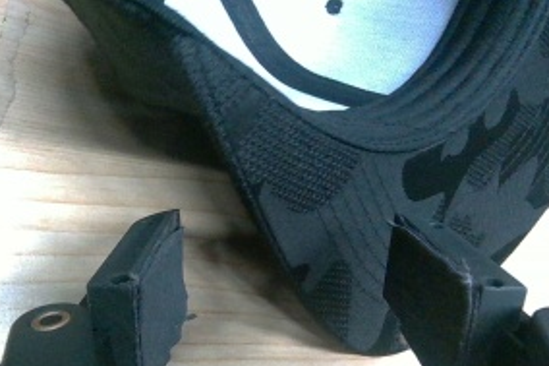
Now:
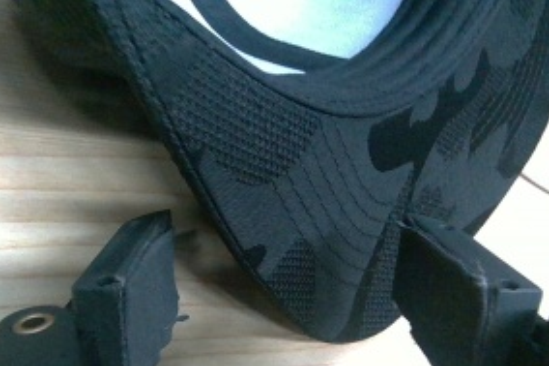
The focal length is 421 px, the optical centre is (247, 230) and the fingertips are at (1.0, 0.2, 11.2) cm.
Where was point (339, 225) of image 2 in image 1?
[373, 248]
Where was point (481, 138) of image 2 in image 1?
[510, 170]
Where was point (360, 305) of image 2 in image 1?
[392, 321]
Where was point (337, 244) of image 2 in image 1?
[371, 265]
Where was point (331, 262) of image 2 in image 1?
[365, 281]
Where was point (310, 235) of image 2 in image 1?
[348, 256]
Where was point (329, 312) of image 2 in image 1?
[363, 326]
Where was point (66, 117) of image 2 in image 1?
[132, 142]
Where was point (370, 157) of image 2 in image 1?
[403, 188]
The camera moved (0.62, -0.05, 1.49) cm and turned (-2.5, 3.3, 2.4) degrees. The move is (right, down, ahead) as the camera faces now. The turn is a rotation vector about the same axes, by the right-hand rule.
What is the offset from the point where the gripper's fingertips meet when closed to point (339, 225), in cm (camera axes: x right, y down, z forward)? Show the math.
Same point in image 1: (373, 248)
Lens distortion: small
Corrected for the turn = (373, 248) rotated by (2.5, -3.3, -2.4) degrees = (347, 225)
Shift in x = 347 − 339 = 8 px, too small to triangulate
Estimated depth ≈ 12.1 cm
Right of the camera = (x − centre x) × depth ÷ focal length = (339 − 247) × 12.1 ÷ 421 = 2.6 cm
Down from the camera = (y − centre y) × depth ÷ focal length = (225 − 230) × 12.1 ÷ 421 = -0.1 cm
Offset = (right, down, depth) − fingertips = (2.6, -0.1, 12.1) − (1.0, 0.2, 11.2) = (1.6, -0.3, 0.9) cm
If I closed now, would that point be between the fingertips? maybe
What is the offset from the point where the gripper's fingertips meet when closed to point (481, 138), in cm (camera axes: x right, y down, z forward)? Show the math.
Same point in image 1: (510, 170)
Lens distortion: small
Corrected for the turn = (510, 170) rotated by (2.5, -3.3, -2.4) degrees = (476, 143)
Shift in x = 476 − 481 = -5 px, too small to triangulate
Estimated depth ≈ 15.3 cm
Right of the camera = (x − centre x) × depth ÷ focal length = (481 − 247) × 15.3 ÷ 421 = 8.5 cm
Down from the camera = (y − centre y) × depth ÷ focal length = (138 − 230) × 15.3 ÷ 421 = -3.3 cm
Offset = (right, down, depth) − fingertips = (8.5, -3.3, 15.3) − (1.0, 0.2, 11.2) = (7.5, -3.5, 4.1) cm
If I closed now, would that point be between the fingertips? no
